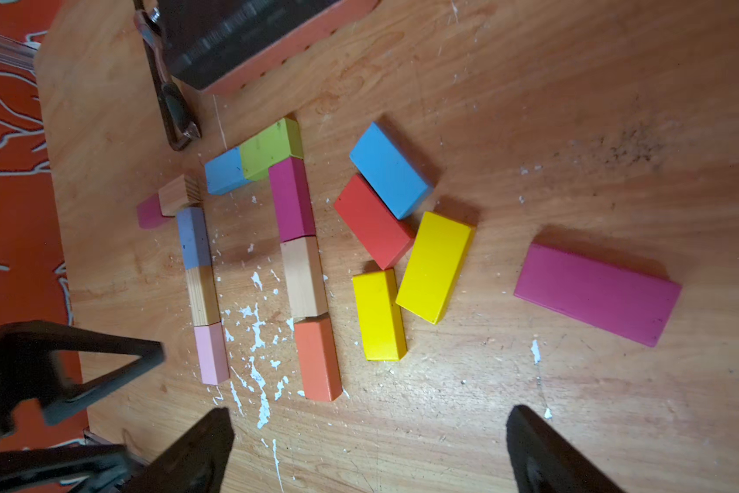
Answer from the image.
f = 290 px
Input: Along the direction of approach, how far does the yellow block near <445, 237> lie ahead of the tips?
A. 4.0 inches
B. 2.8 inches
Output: A
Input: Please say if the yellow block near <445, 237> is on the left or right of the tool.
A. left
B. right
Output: B
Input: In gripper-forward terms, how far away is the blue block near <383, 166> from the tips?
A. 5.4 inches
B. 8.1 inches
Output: A
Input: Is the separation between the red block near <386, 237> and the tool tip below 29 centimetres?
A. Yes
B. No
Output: A
